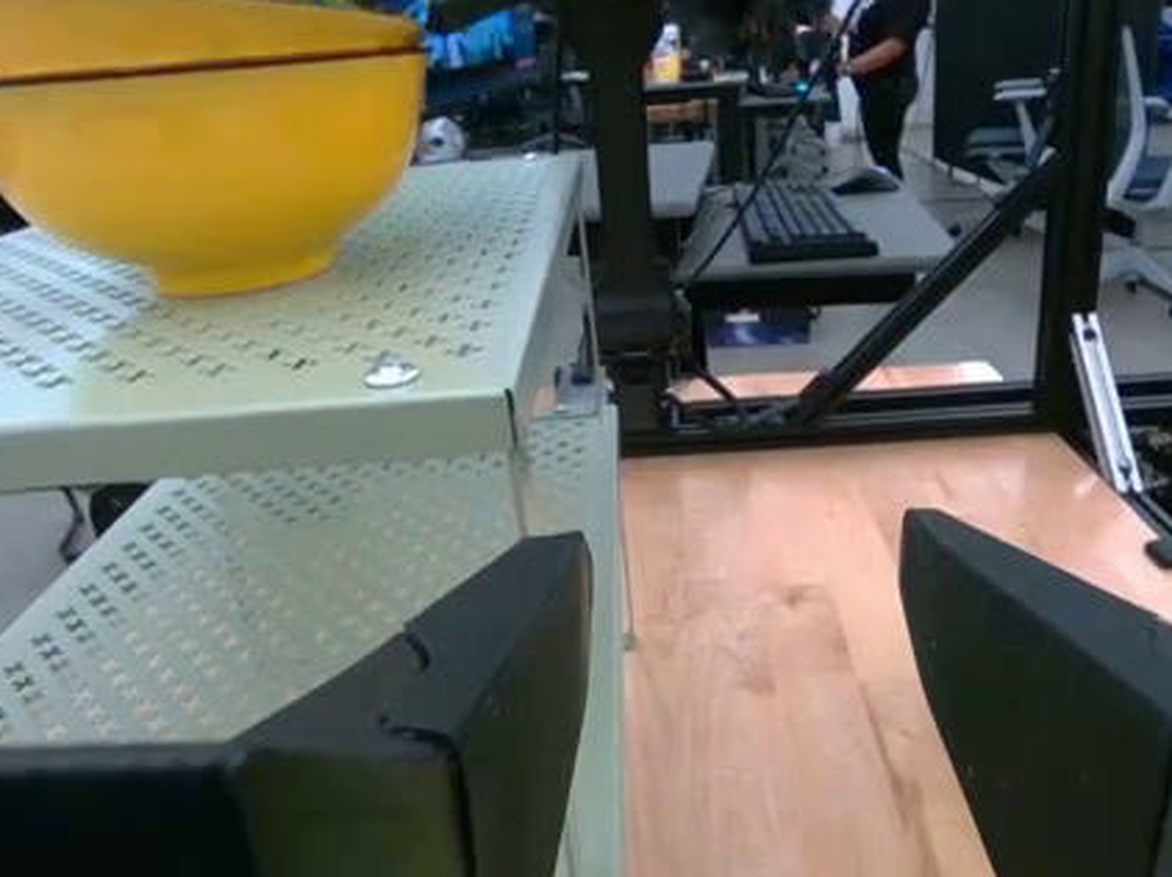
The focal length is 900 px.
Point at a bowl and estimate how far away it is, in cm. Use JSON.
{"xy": [206, 167], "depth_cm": 19.8}
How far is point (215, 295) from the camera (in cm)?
22.2
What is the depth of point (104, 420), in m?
0.147
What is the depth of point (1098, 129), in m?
0.672
